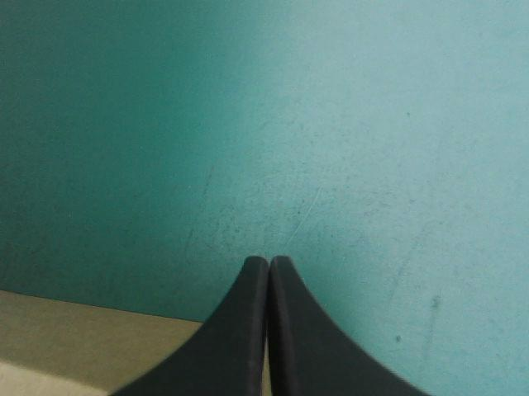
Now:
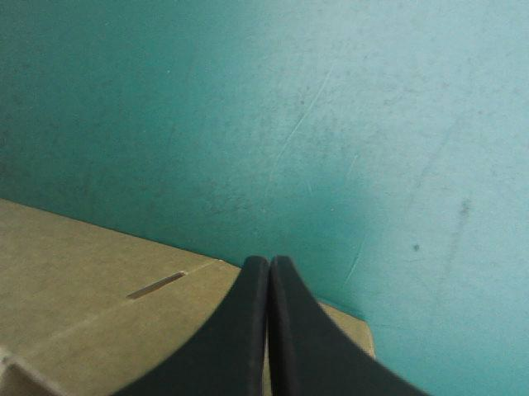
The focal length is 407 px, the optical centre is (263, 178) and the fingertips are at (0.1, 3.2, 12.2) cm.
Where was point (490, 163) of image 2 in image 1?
[452, 265]
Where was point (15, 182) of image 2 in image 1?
[48, 282]
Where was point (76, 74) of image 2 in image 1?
[111, 188]
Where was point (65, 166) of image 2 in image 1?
[95, 267]
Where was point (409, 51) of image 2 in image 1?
[382, 174]
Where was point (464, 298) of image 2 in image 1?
[441, 383]
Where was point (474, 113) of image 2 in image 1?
[436, 223]
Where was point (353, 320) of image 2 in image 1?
out of view
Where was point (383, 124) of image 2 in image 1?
[364, 231]
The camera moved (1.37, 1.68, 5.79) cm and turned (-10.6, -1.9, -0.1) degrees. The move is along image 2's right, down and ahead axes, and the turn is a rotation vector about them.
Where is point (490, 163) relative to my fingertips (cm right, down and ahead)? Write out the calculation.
Same point in image 1: (452, 265)
Lens distortion: small, but the parallax is too slight for a reliable depth
Depth by eye ≈ 24.8 cm
Right of the camera = (x − centre x) × depth ÷ focal length = (490 − 263) × 24.8 ÷ 407 = 13.8 cm
Down from the camera = (y − centre y) × depth ÷ focal length = (163 − 178) × 24.8 ÷ 407 = -0.9 cm
From the fingertips = (right, down, depth) − fingertips = (13.8, -0.9, 24.8) − (0.1, 3.2, 12.2) = (13.7, -4.1, 12.6) cm
Between the fingers? no
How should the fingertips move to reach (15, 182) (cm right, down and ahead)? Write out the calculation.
Same point in image 1: (48, 282)
Lens distortion: small
With the camera's turn undone = (48, 282) rotated by (10.6, 1.9, 0.1) degrees = (71, 203)
Disparity in x = 71 − 15 = 56 px
Pixels from centre = 71 − 263 = -192 px
Depth = (focal length × move right − pixels from centre × move ahead) ÷ disparity = (407 × 1.37 − (-192) × 5.79) ÷ 56 = (557.59 − (-1111.68)) ÷ 56 = 1669.27 ÷ 56 = 29.8 cm
Right of the camera ≈ -17.9 cm
Down from the camera ≈ 0.3 cm
From the fingertips = (right, down, depth) − fingertips = (-17.9, 0.3, 29.8) − (0.1, 3.2, 12.2) = (-18.0, -2.9, 17.6) cm
Between the fingers? no
